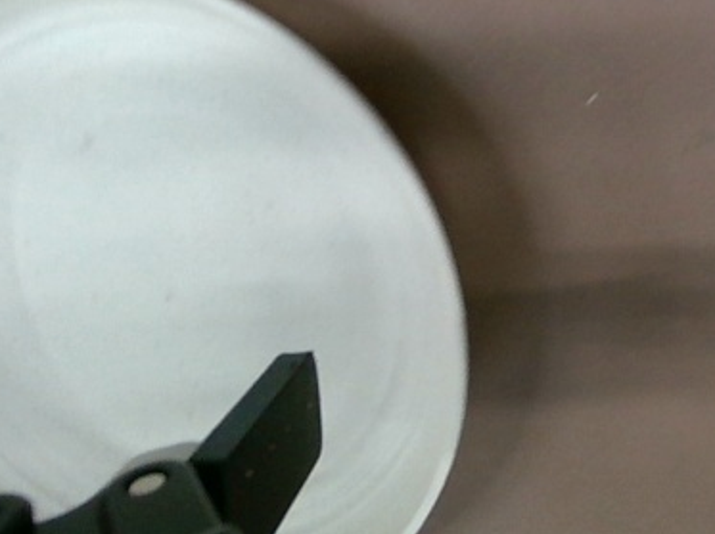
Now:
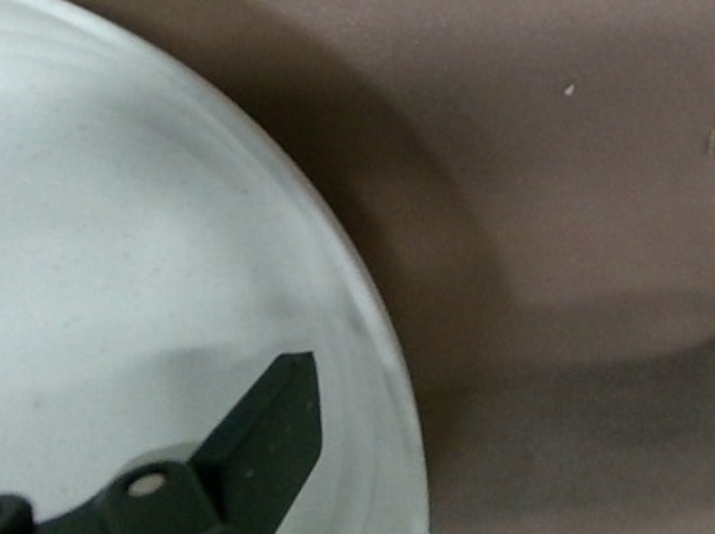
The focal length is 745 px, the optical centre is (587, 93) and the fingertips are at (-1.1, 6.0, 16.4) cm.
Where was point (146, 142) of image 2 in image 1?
[273, 108]
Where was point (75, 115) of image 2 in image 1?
[222, 83]
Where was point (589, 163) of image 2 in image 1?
[603, 153]
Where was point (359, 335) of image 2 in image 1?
[421, 267]
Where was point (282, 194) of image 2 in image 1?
[374, 155]
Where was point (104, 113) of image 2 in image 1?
[244, 83]
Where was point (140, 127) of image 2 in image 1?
[270, 95]
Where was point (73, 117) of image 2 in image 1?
[220, 84]
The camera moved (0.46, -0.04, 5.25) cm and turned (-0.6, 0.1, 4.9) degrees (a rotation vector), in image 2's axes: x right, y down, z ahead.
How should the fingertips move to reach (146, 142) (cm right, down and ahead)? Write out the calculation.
In image 1: (273, 108)
Lens distortion: small
Without the rotation = (273, 108) rotated by (0.6, -0.1, -4.9) degrees = (274, 127)
Parallax in x = 274 - 146 = 128 px
Pixels from centre = 274 - 587 = -313 px
Depth = (focal length * move right - pixels from centre * move ahead) / parallax = (745 * 0.46 - (-313) * 5.25) / 128 = (342.7 - (-1643.25)) / 128 = 1985.95 / 128 = 15.5 cm
Right of the camera = (x - centre x) * depth / focal length = (146 - 587) * 15.5 / 745 = -9.2 cm
Down from the camera = (y - centre y) * depth / focal length = (142 - 93) * 15.5 / 745 = 1.0 cm
Offset = (right, down, depth) - fingertips = (-9.2, 1.0, 15.5) - (-1.1, 6.0, 16.4) = (-8.1, -5.0, -0.9) cm
Between the fingers? no
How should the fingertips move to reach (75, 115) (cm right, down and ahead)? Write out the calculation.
In image 1: (222, 83)
Lens distortion: small
Without the rotation = (222, 83) rotated by (0.6, -0.1, -4.9) degrees = (221, 106)
Parallax in x = 221 - 75 = 146 px
Pixels from centre = 221 - 587 = -366 px
Depth = (focal length * move right - pixels from centre * move ahead) / parallax = (745 * 0.46 - (-366) * 5.25) / 146 = (342.7 - (-1921.5)) / 146 = 2264.2 / 146 = 15.5 cm
Right of the camera: about -10.8 cm
Down from the camera: about 0.5 cm
Offset = (right, down, depth) - fingertips = (-10.8, 0.5, 15.5) - (-1.1, 6.0, 16.4) = (-9.7, -5.5, -0.9) cm
Between the fingers? no
